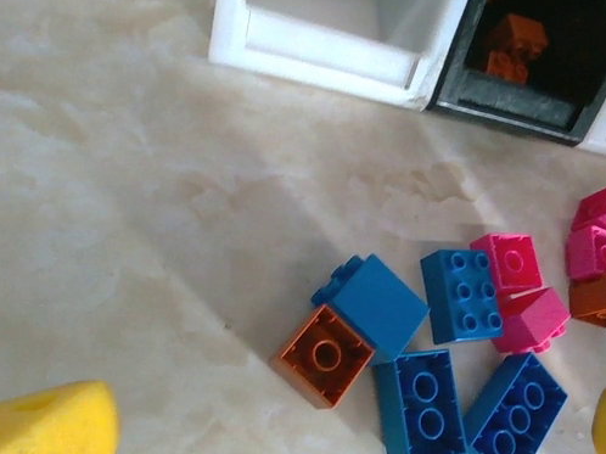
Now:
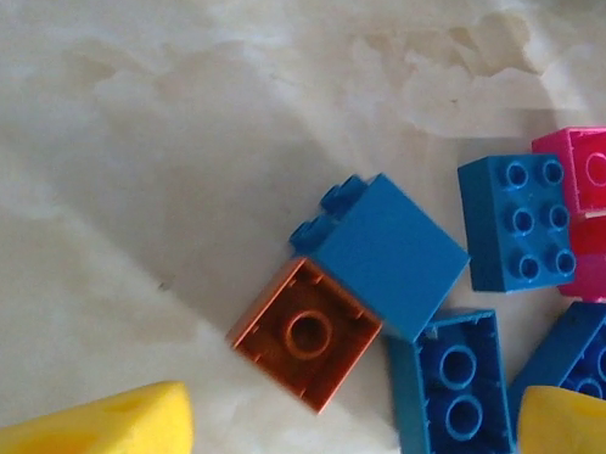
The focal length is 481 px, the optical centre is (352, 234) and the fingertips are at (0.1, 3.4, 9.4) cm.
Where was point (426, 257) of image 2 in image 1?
[401, 306]
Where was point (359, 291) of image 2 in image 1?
[360, 326]
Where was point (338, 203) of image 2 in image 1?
[344, 273]
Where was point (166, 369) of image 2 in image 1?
[226, 383]
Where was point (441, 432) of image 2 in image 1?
[415, 432]
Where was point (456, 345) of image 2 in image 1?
[424, 371]
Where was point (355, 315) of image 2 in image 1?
[356, 345]
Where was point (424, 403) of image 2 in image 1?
[403, 409]
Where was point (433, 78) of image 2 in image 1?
[402, 202]
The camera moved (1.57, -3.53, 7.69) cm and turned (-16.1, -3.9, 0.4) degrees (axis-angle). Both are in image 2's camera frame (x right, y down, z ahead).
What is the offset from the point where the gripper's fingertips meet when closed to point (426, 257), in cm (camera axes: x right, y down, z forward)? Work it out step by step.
Match in image 1: (401, 306)
Lens distortion: small
With the camera's turn undone = (401, 306) rotated by (16.1, 3.9, -0.4) degrees = (434, 169)
Shift in y = 169 − 257 = -88 px
Pixels from centre = 169 − 234 = -65 px
Depth = (focal length × move down − pixels from centre × move ahead) / shift = (481 × (-3.53) − (-65) × 7.69) / (-88) = (-1697.93 − (-499.85)) / (-88) = -1198.08 / (-88) = 13.6 cm
Right of the camera = (x − centre x) × depth / focal length = (426 − 352) × 13.6 / 481 = 2.1 cm
Down from the camera = (y − centre y) × depth / focal length = (257 − 234) × 13.6 / 481 = 0.7 cm
Offset = (right, down, depth) − fingertips = (2.1, 0.7, 13.6) − (0.1, 3.4, 9.4) = (2.0, -2.7, 4.2) cm
Between the fingers? no
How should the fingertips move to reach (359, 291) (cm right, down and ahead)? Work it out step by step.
Match in image 1: (360, 326)
Lens distortion: small
With the camera's turn undone = (360, 326) rotated by (16.1, 3.9, -0.4) degrees = (393, 189)
Shift in y = 189 − 291 = -102 px
Pixels from centre = 189 − 234 = -45 px
Depth = (focal length × move down − pixels from centre × move ahead) / shift = (481 × (-3.53) − (-45) × 7.69) / (-102) = (-1697.93 − (-346.05)) / (-102) = -1351.88 / (-102) = 13.3 cm
Right of the camera = (x − centre x) × depth / focal length = (359 − 352) × 13.3 / 481 = 0.2 cm
Down from the camera = (y − centre y) × depth / focal length = (291 − 234) × 13.3 / 481 = 1.6 cm
Offset = (right, down, depth) − fingertips = (0.2, 1.6, 13.3) − (0.1, 3.4, 9.4) = (0.1, -1.8, 3.9) cm
Between the fingers? no
